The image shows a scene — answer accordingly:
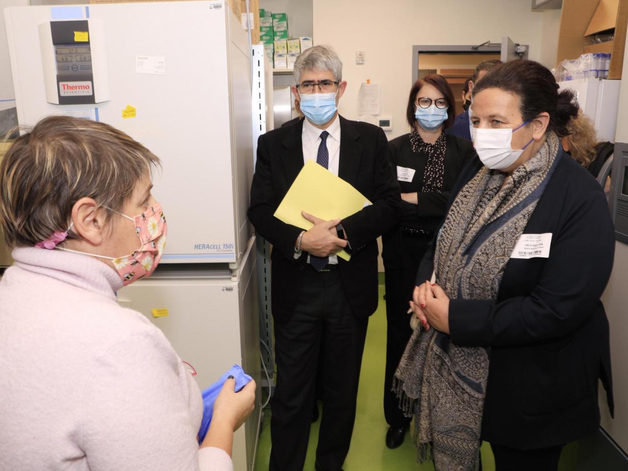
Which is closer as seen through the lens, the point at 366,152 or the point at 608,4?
the point at 366,152

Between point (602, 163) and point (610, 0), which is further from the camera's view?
point (610, 0)

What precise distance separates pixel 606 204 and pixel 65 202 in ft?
4.06

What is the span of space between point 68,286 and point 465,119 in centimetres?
238

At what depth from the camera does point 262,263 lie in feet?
7.45

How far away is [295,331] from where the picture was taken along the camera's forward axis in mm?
1785

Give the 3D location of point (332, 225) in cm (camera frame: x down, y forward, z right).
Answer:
(-4, 169, 7)

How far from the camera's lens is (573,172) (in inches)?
48.0

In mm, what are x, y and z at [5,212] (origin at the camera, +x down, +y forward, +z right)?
(-35, 681, -471)

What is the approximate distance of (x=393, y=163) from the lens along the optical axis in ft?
7.07

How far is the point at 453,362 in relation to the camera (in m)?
1.40

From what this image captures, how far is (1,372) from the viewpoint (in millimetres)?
586

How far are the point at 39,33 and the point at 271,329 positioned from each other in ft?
5.57

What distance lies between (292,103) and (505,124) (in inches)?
141

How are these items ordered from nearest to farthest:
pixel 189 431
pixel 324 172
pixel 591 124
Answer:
pixel 189 431 < pixel 324 172 < pixel 591 124

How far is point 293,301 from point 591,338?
980mm

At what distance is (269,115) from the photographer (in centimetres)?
278

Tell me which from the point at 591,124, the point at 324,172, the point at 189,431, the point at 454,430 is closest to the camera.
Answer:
the point at 189,431

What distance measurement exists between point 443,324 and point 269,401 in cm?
153

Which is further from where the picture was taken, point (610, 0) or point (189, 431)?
point (610, 0)

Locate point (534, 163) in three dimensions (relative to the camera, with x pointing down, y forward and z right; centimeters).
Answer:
(-20, 125, 60)

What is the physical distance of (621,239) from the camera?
1775 millimetres

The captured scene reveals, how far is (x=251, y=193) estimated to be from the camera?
178 centimetres
